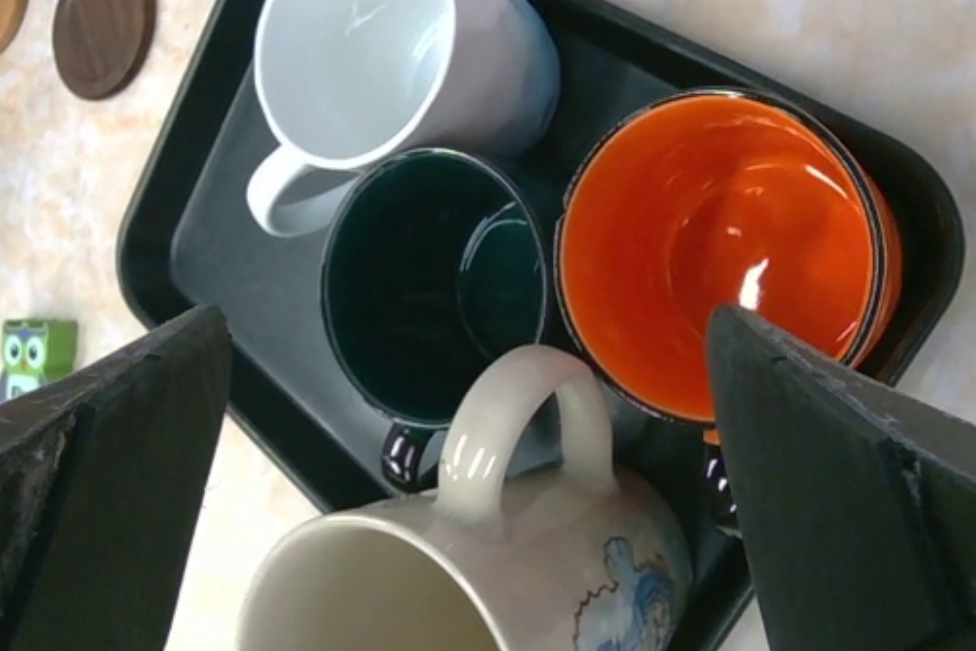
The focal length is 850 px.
Would a robot that picked up the orange cup at (727, 213) and carried it to the black tray at (199, 258) need to move it farther from the camera or closer to the camera?
Answer: farther
If the white cup at (406, 57) were slid to the black tray at (199, 258), which way would it move in the image, down or up?
Answer: down
On which side of the white cup at (406, 57) do the gripper's jaws appear in the photo, left or right?
Answer: right
Does a leftward translation of the gripper move it away from the orange cup at (727, 213)?
Answer: yep
